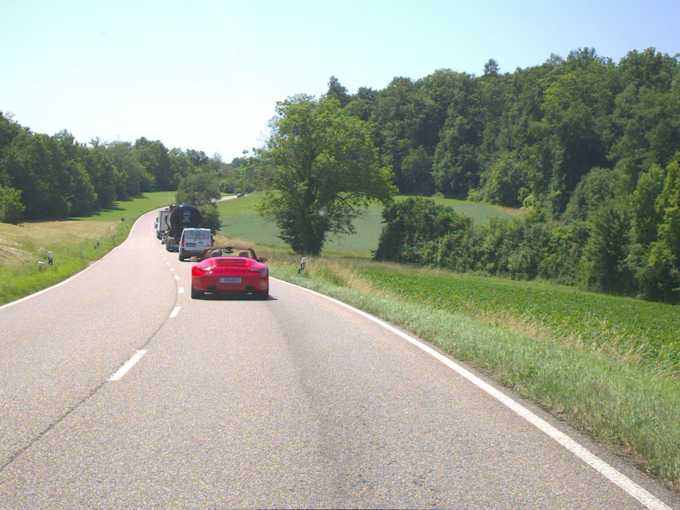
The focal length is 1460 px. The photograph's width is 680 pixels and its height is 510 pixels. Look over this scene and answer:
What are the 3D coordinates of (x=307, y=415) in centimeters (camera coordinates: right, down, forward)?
(-28, 135, 1230)

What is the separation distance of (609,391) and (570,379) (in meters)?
1.12

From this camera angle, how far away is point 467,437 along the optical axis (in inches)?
437

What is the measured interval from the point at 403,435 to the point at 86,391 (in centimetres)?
426

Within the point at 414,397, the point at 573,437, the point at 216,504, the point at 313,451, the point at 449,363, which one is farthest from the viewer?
the point at 449,363

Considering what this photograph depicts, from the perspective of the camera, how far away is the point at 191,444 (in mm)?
10530

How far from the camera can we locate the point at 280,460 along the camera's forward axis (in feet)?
32.2

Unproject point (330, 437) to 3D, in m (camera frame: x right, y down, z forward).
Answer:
(-0.07, 1.37, 11.00)

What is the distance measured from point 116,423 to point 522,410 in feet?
11.9

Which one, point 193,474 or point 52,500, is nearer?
point 52,500

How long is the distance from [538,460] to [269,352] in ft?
29.3

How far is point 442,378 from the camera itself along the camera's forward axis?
15.7 m

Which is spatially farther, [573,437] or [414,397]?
[414,397]

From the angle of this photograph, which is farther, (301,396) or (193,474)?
(301,396)

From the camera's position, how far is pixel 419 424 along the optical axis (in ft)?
39.1

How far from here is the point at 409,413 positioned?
1252cm

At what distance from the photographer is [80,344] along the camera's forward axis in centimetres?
2001

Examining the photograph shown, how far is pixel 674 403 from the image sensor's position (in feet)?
41.3

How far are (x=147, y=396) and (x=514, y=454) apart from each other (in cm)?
458

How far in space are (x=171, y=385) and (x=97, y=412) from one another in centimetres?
226

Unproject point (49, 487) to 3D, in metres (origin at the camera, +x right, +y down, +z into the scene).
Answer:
(-1.75, 1.39, 8.79)

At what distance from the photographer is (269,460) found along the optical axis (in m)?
9.80

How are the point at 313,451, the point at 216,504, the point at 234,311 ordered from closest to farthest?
the point at 216,504 → the point at 313,451 → the point at 234,311
